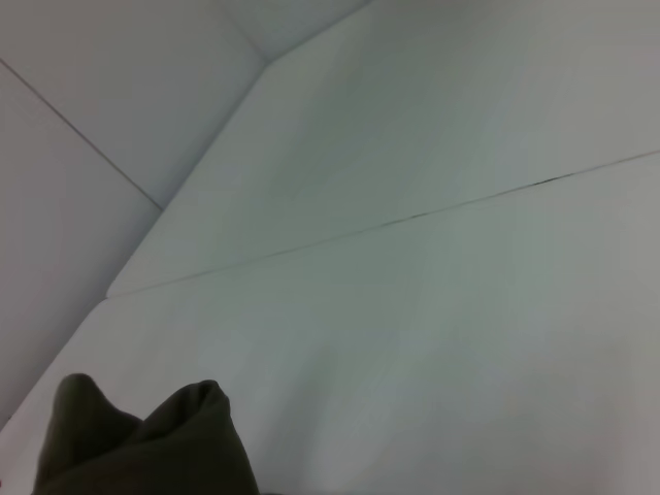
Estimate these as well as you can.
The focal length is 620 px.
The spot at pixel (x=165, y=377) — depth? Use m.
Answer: ~0.616 m
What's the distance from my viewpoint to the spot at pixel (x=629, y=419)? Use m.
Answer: ~0.286 m
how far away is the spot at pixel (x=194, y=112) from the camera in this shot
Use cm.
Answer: ~112.8 cm
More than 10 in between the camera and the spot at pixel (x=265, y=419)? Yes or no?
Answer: Yes
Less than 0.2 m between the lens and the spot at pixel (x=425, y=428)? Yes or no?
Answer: No
